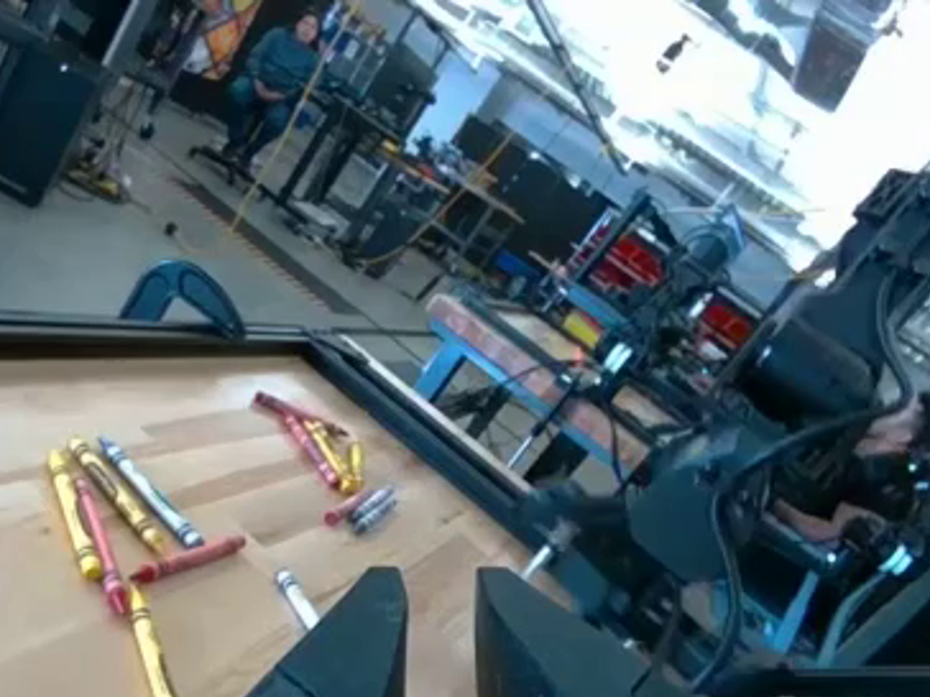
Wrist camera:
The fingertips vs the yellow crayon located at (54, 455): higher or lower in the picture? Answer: Lower
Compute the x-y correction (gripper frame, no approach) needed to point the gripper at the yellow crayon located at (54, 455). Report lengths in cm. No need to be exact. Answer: left 18; down 9
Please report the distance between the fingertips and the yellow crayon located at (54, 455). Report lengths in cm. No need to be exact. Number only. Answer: 37
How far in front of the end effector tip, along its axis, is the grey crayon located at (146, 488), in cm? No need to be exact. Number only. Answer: 32
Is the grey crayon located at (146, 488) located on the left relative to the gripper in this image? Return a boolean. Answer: True
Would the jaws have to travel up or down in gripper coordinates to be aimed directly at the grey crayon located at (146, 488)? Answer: down
